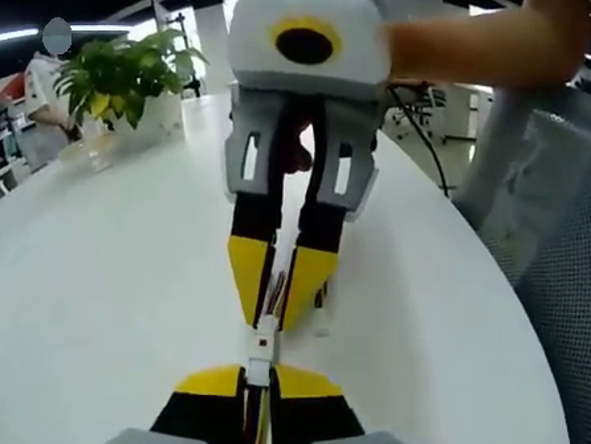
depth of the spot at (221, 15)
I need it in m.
4.119

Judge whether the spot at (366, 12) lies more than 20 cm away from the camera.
no

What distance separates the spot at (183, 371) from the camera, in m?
0.136

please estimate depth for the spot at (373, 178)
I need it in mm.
145

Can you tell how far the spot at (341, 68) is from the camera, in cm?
11.3

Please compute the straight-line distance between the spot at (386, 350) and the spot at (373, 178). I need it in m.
0.097

